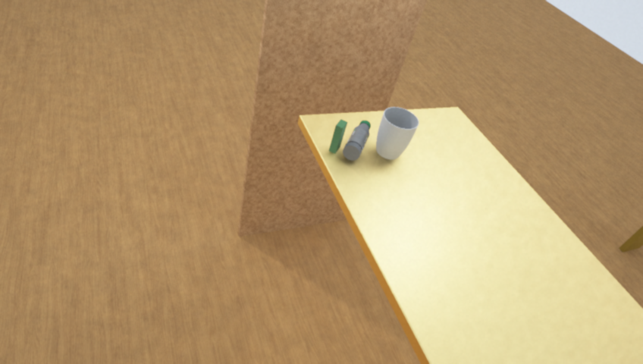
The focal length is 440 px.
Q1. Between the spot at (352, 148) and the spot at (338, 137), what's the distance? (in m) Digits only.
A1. 0.041

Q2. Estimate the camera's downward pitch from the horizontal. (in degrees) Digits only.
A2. 42

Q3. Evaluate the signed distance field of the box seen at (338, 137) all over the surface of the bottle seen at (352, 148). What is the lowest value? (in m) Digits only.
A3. 0.012

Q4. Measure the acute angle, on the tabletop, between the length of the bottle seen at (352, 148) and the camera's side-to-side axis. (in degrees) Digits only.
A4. 71

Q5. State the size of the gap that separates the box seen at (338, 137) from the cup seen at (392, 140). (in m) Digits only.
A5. 0.083

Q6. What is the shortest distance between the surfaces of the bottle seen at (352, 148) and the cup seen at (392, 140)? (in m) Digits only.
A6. 0.020

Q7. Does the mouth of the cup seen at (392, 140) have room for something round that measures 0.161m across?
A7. No.

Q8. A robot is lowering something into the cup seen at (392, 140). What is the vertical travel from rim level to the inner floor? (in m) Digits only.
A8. 0.097

